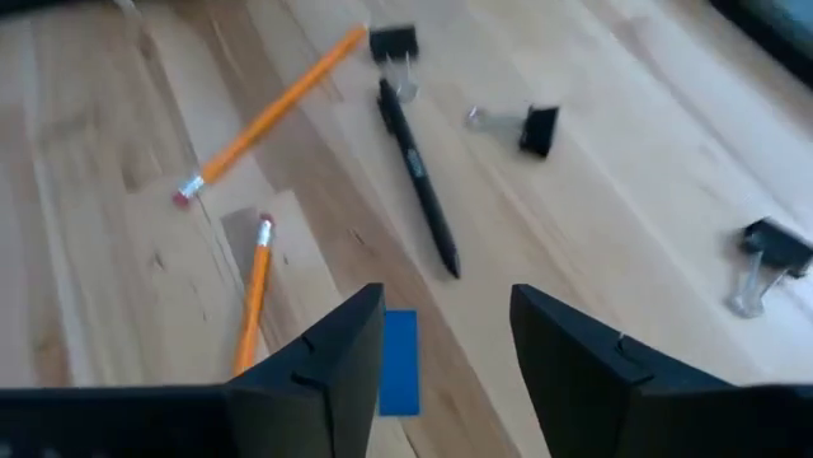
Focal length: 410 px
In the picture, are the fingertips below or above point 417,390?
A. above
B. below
A
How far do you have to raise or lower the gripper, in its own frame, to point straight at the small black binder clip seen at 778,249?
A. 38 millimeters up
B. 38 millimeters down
B
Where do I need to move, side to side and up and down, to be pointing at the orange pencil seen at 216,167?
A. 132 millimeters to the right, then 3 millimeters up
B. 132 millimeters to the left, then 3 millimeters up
B
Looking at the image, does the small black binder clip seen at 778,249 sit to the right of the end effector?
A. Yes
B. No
A
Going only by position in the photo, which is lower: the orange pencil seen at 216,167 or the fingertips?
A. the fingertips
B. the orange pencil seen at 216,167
A
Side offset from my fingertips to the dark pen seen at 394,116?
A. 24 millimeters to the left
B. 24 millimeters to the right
A
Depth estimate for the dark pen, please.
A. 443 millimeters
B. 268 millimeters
B
